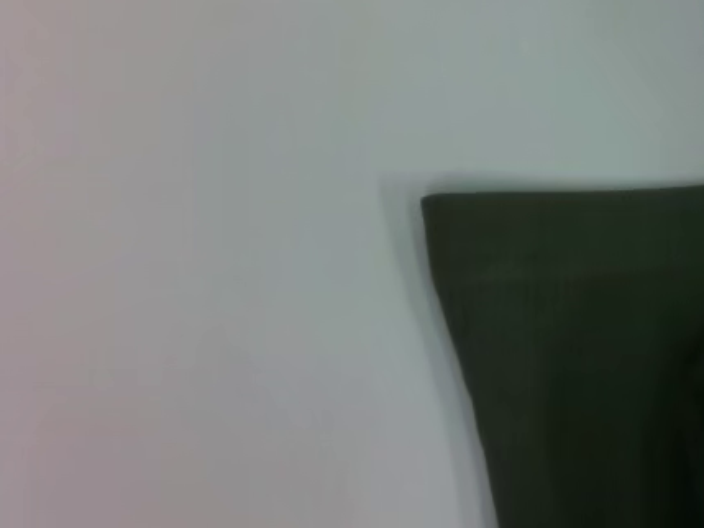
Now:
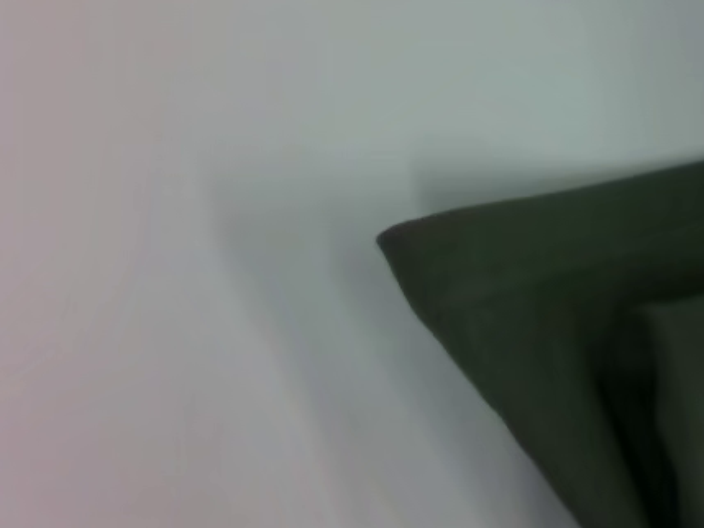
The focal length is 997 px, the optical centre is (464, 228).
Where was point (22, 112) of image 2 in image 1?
[27, 12]
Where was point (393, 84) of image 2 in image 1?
[440, 47]
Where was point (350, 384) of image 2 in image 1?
[348, 366]
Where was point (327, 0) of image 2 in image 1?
out of view
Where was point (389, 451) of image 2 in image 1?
[382, 448]
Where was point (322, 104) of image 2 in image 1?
[360, 55]
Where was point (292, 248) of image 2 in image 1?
[305, 206]
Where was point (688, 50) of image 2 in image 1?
out of view
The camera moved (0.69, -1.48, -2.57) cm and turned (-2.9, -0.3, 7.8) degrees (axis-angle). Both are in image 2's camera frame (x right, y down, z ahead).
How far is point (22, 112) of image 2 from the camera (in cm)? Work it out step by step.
Same point in image 1: (27, 12)
Lens distortion: small
With the camera's turn undone = (27, 12) rotated by (2.9, 0.3, -7.8) degrees = (0, 21)
Shift in y = 21 - 112 = -91 px
Pixels from centre = 21 - 228 = -207 px
Depth = (focal length * move down - pixels from centre * move ahead) / shift = (997 * (-1.48) - (-207) * (-2.57)) / (-91) = (-1475.56 - 531.99) / (-91) = -2007.55 / (-91) = 22.1 cm
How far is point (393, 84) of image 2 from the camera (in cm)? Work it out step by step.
Same point in image 1: (440, 47)
Lens distortion: small
With the camera's turn undone = (440, 47) rotated by (2.9, 0.3, -7.8) degrees = (417, -1)
Shift in y = -1 - 84 = -85 px
Pixels from centre = -1 - 228 = -229 px
Depth = (focal length * move down - pixels from centre * move ahead) / shift = (997 * (-1.48) - (-229) * (-2.57)) / (-85) = (-1475.56 - 588.53) / (-85) = -2064.09 / (-85) = 24.3 cm
